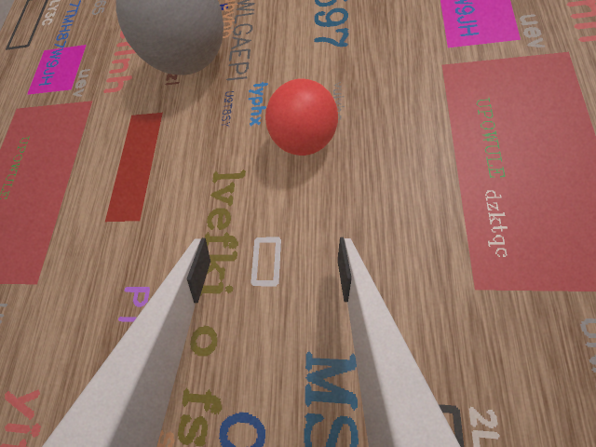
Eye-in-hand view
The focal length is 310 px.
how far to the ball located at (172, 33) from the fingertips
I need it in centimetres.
13.8
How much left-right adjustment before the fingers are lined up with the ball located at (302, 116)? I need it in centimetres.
right by 1.4
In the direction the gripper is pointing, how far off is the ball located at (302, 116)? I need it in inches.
1.7
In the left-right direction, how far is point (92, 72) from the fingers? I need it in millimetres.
left by 148
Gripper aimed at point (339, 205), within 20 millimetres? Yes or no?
No.
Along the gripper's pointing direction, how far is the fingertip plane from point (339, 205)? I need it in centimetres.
3.4
